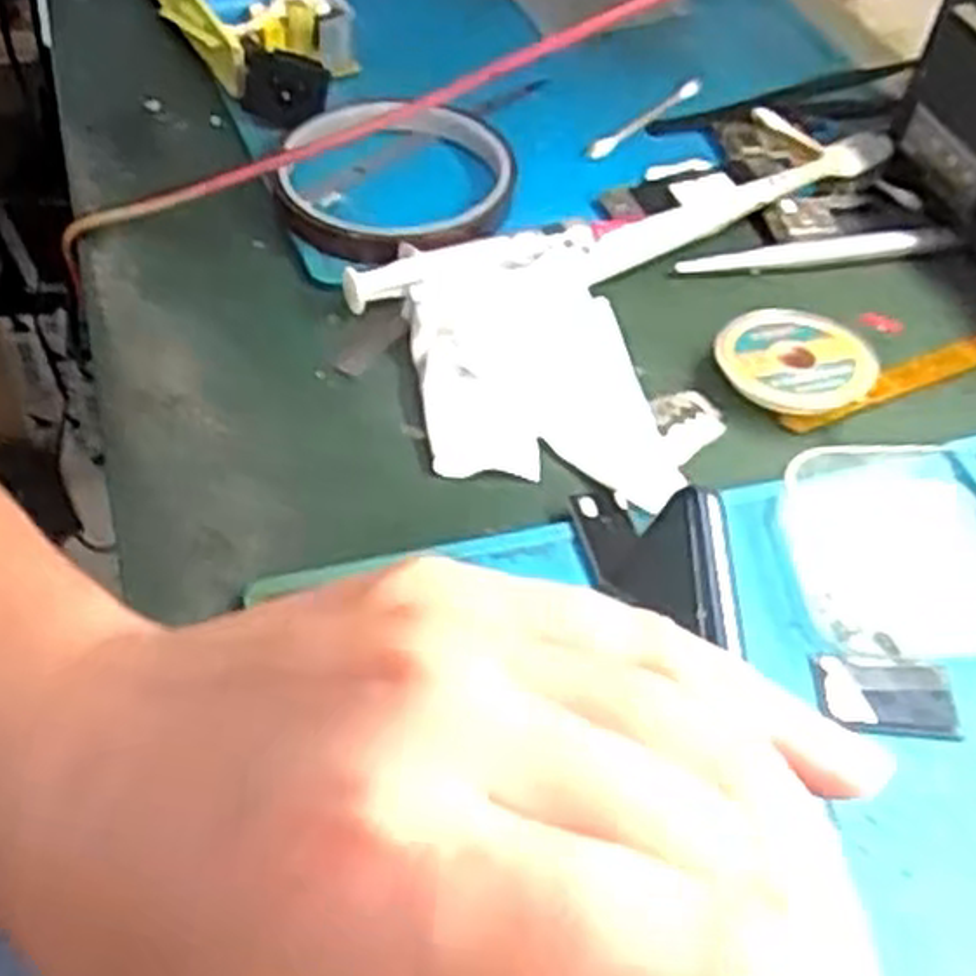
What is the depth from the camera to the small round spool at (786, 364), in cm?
35.6
